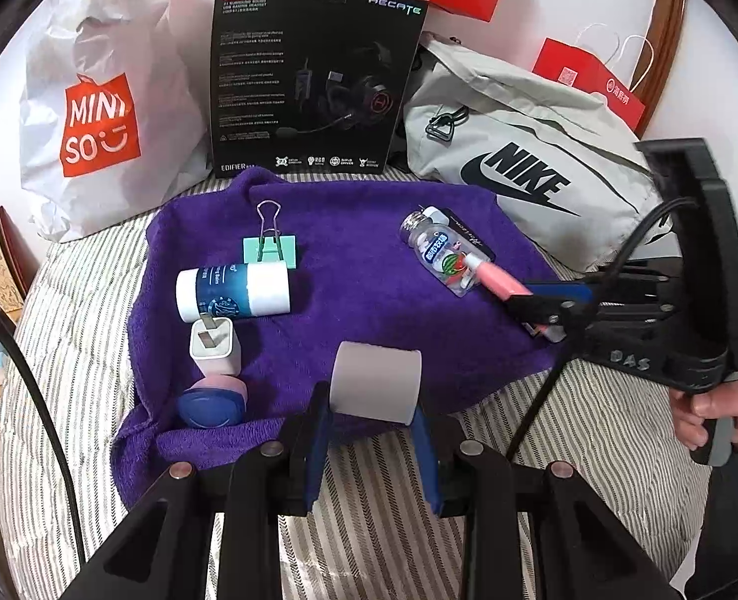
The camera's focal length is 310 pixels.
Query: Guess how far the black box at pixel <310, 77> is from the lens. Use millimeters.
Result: About 249 mm from the camera.
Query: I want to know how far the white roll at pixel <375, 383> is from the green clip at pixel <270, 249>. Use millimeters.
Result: About 162 mm.
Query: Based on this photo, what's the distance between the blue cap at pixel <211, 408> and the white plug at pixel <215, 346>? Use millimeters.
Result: Around 38 mm, point to point.
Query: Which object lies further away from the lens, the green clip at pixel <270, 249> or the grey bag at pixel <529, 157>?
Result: I'd go with the grey bag.
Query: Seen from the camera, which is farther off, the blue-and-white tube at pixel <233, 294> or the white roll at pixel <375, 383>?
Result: My answer is the blue-and-white tube.
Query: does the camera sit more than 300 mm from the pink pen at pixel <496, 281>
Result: no
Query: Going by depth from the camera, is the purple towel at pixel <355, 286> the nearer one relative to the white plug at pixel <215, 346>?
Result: no
